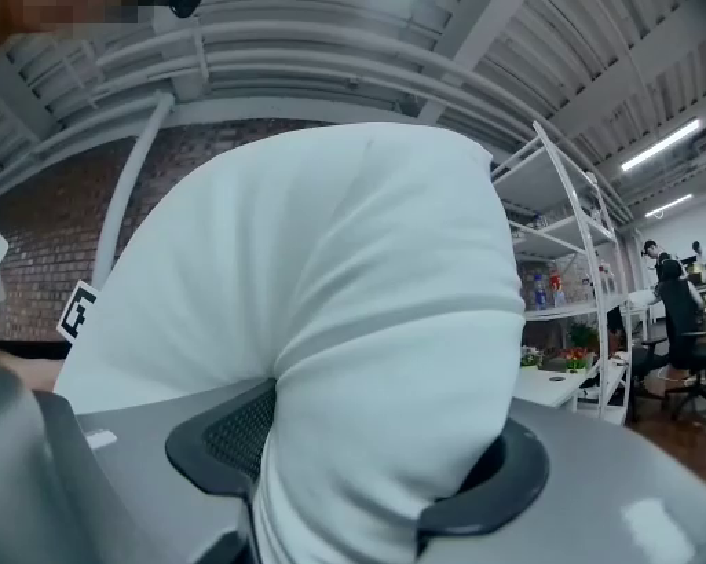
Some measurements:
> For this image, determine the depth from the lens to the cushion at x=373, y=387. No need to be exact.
Roughly 0.06 metres.
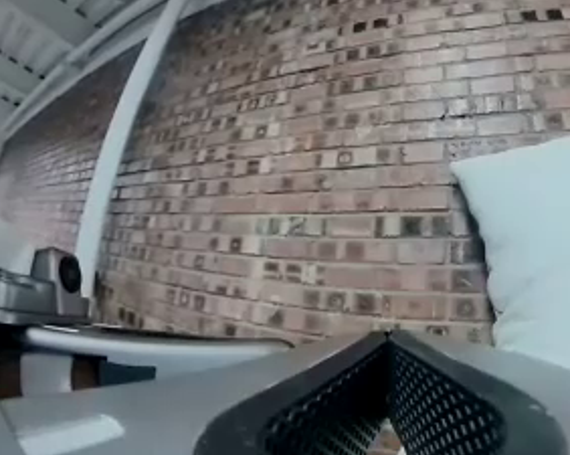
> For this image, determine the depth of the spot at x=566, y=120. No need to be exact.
Roughly 0.47 metres.
